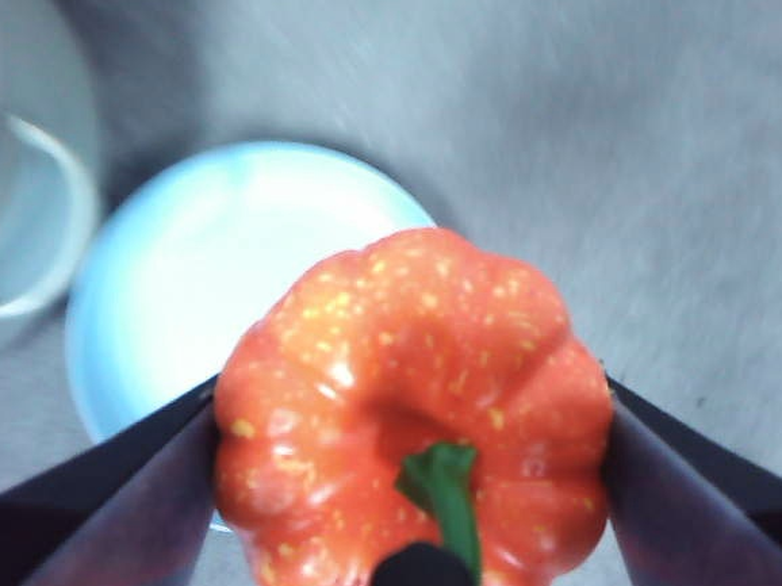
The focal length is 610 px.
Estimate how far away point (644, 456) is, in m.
0.105
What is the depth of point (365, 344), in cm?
10.2
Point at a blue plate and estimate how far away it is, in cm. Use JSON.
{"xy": [226, 283], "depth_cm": 33.4}
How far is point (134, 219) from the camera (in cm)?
30.6
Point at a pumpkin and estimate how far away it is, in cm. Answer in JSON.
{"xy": [416, 413], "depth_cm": 10.3}
